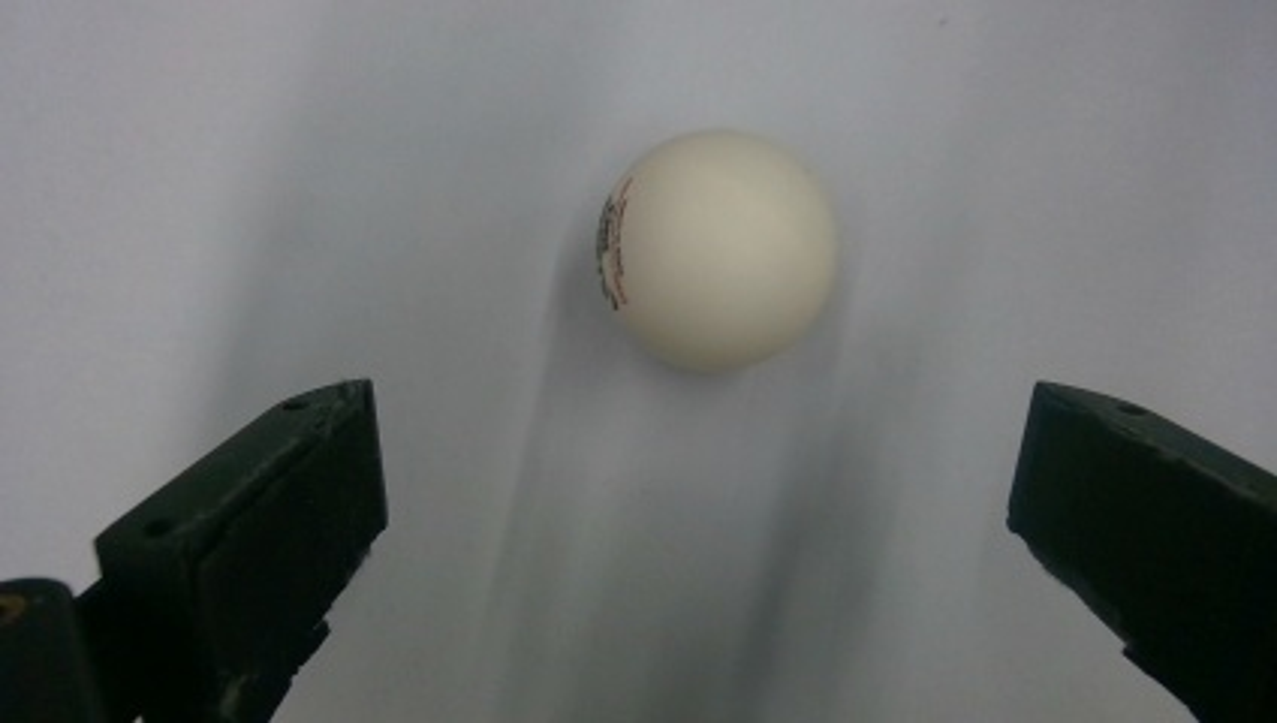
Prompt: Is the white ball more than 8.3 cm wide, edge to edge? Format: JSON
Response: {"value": false}

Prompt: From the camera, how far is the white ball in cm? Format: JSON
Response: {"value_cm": 9.6}

